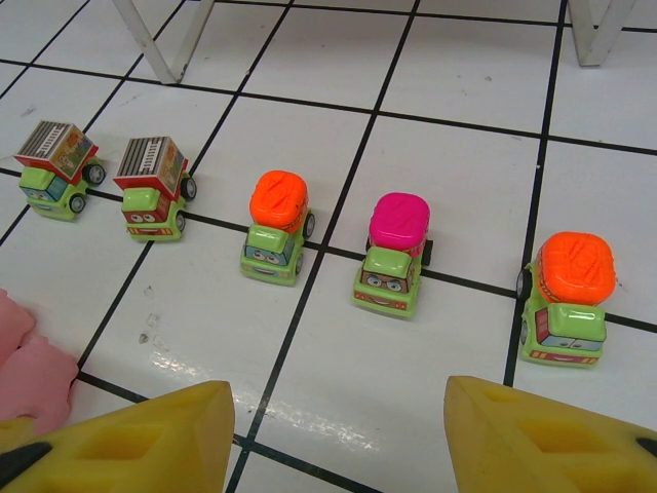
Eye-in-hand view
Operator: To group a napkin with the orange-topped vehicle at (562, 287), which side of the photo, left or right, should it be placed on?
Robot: Right
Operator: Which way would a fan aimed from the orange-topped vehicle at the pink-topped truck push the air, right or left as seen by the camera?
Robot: Left
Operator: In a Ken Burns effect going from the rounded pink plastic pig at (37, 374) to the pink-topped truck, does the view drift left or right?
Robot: Right
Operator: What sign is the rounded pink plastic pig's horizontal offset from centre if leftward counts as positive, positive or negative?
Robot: Positive
